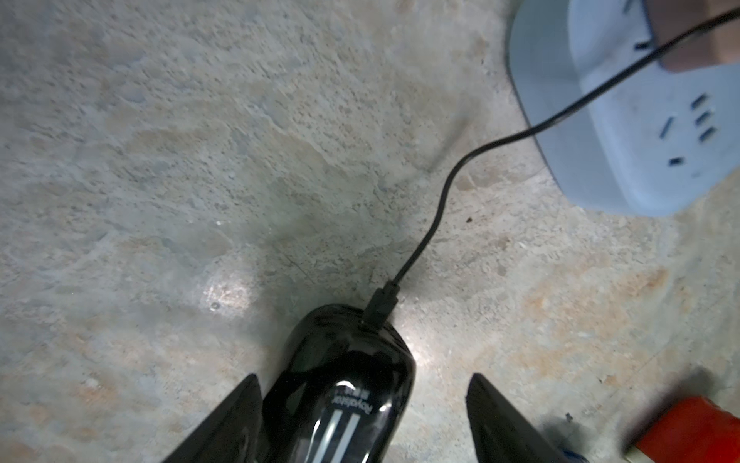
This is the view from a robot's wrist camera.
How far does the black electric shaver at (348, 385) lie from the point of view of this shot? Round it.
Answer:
roughly 0.09 m
